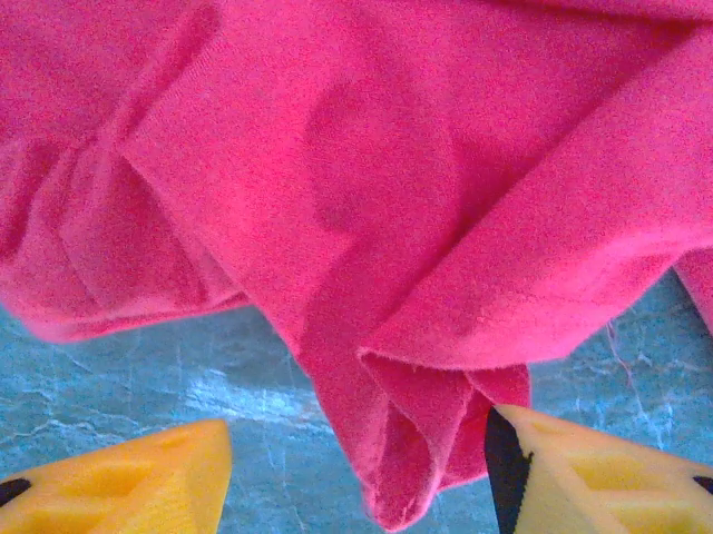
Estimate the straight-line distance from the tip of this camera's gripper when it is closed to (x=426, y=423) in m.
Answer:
0.020

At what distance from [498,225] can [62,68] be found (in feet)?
0.364

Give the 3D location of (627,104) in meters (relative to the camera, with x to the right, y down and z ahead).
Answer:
(0.060, -0.035, 0.093)

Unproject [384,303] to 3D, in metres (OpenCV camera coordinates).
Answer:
(0.009, 0.009, 0.112)

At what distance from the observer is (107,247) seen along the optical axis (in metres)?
0.103

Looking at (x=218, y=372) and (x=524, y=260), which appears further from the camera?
(x=218, y=372)

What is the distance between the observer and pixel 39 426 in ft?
0.427

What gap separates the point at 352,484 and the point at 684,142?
4.88 inches

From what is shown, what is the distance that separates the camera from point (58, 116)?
4.23 inches

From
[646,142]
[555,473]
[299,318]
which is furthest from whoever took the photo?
[299,318]

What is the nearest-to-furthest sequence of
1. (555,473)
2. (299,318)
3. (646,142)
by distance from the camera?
(555,473)
(646,142)
(299,318)

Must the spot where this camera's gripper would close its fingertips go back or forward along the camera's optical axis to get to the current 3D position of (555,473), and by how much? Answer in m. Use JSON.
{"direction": "back", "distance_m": 0.030}

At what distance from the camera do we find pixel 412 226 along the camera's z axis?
0.363 ft

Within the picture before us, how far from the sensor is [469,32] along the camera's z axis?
0.104 metres

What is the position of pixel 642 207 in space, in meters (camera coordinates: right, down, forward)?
(0.061, -0.013, 0.091)

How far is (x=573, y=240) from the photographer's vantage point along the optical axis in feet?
0.304

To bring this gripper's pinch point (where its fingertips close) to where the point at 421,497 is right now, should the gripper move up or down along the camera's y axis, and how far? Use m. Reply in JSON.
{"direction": "down", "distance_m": 0.027}

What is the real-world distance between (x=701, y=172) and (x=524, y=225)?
0.120 ft

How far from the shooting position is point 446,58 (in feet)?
0.342

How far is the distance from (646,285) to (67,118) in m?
0.147

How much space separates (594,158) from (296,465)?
0.380 ft

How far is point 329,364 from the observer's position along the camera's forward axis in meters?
0.119

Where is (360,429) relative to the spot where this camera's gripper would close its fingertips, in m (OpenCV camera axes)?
(0.001, 0.009, 0.025)

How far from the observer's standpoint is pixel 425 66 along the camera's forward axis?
10.4 cm

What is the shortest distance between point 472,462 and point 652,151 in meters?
0.092

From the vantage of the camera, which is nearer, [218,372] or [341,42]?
[341,42]

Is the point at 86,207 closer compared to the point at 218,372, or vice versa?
the point at 86,207
